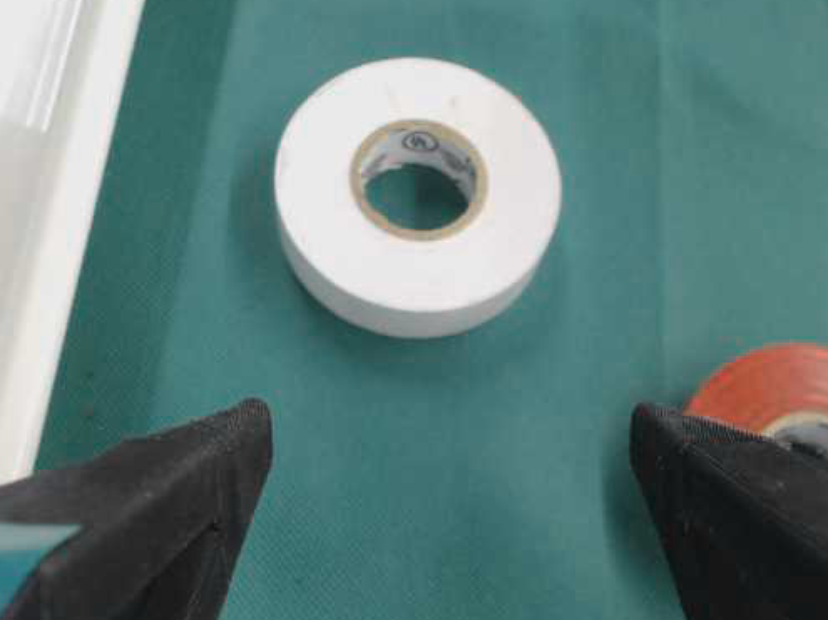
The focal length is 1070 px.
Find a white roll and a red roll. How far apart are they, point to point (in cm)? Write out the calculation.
White roll: pixel (387, 114), depth ≈ 28.0 cm
Red roll: pixel (827, 401), depth ≈ 26.9 cm
Gap across the image ≈ 13.5 cm
Depth gap = 28.0 - 26.9 = 1.1 cm
Total distance = sqrt(gap across the image^2 + depth gap^2) = sqrt(13.5^2 + 1.1^2) = 13.5 cm
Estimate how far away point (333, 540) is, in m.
0.261
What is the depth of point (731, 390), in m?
0.267
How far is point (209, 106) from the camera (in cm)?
29.7
